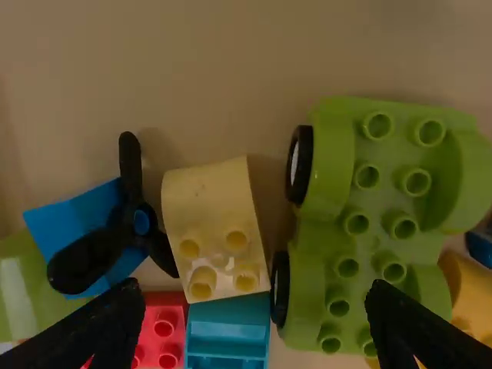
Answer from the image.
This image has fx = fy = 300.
The up/down move of the end effector in its own frame that lines it up with the pale yellow block located at 211,222 is 0.016 m up.
The approach depth from the fingertips to the wheel located at 300,161 is about 0.016 m.
Counting only the direction the gripper points, the pale yellow block located at 211,222 is ahead of the jaw tips by 0.019 m.
